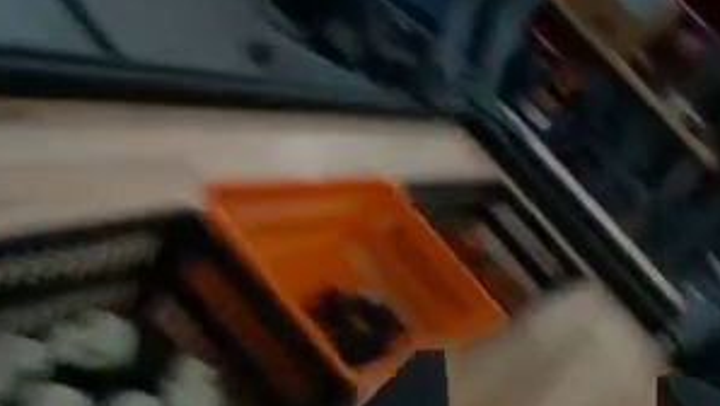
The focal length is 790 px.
> am i right that point (368, 136) is further from camera than point (469, 39)
Yes or no?
no
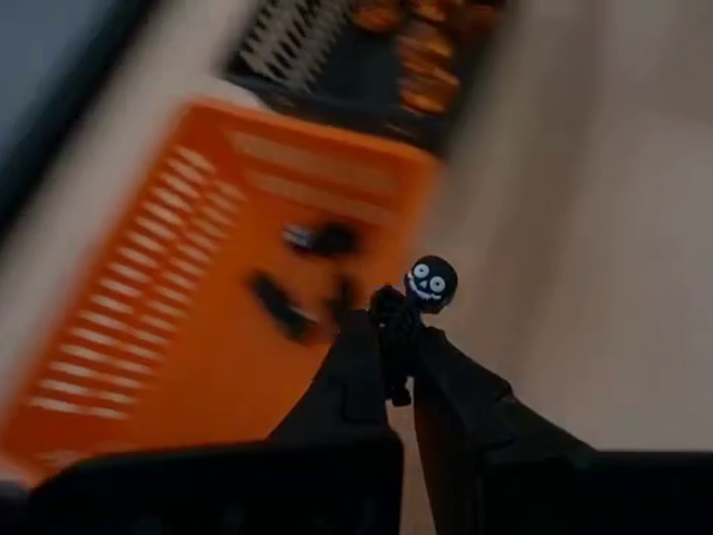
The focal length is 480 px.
> am i right that point (516, 207) is further from camera than point (346, 424)
Yes or no?
yes
